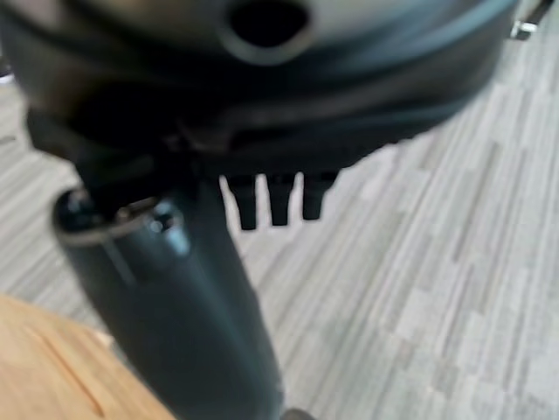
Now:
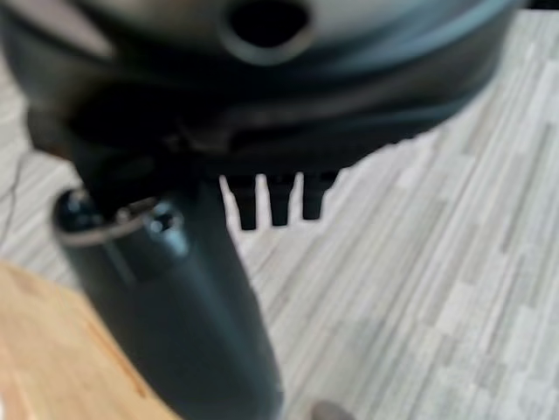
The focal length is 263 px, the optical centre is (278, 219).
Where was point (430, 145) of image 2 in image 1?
[390, 159]
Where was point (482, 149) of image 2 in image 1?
[437, 165]
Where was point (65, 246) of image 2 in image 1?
on the gripper
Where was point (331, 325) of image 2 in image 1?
[298, 334]
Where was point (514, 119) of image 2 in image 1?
[465, 138]
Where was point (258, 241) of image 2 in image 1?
hidden
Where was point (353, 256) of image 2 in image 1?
[320, 265]
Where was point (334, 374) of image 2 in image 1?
[300, 383]
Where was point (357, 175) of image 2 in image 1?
hidden
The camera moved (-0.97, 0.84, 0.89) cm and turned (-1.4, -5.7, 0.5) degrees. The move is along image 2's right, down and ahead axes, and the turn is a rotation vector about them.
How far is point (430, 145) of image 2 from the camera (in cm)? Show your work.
Match in image 1: (390, 159)
Lens distortion: small
With the camera's turn undone = (390, 159) rotated by (1.4, 5.7, -0.5) degrees = (423, 148)
Shift in x = 423 − 430 = -7 px, too small to triangulate
Depth by eye ≈ 76.8 cm
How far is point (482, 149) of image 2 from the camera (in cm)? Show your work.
Match in image 1: (437, 165)
Lens distortion: small
With the camera's turn undone = (437, 165) rotated by (1.4, 5.7, -0.5) degrees = (476, 153)
Shift in x = 476 − 482 = -6 px, too small to triangulate
Depth by eye ≈ 71.9 cm
